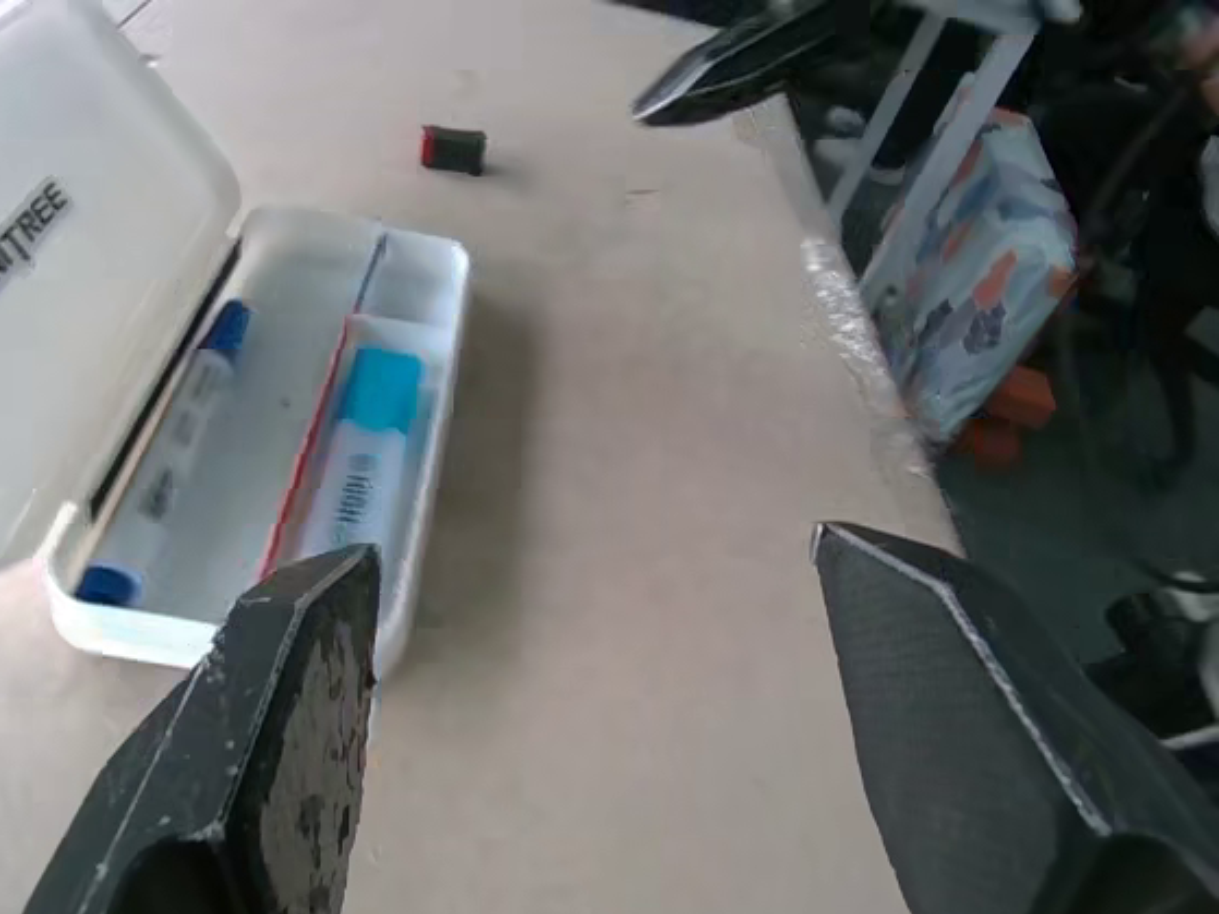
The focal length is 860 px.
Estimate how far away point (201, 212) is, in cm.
27.1
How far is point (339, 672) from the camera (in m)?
0.082
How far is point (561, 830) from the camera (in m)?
0.190
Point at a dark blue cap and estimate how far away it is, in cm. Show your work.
Pixel: (382, 382)
Edge pixels: (346, 380), (418, 400)
Size in pixels = sqrt((418 - 346)^2 + (400 - 380)^2) = 75 px
Physical size: about 2.2 cm
Depth = focal length * physical size / size in pixels = 860 * 2.2 / 75 = 25.2 cm
